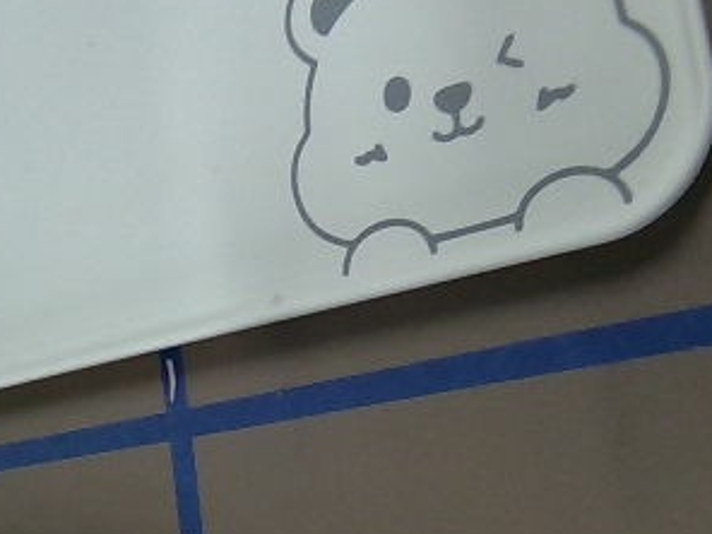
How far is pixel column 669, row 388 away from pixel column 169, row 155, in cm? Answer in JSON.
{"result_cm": 18.6}
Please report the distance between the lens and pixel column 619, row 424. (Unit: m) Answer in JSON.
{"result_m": 0.297}
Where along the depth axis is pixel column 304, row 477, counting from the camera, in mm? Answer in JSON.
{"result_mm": 346}
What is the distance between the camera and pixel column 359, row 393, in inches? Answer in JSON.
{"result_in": 13.3}
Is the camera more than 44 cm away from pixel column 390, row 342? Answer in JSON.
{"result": false}
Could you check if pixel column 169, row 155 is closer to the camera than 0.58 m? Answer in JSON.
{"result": true}
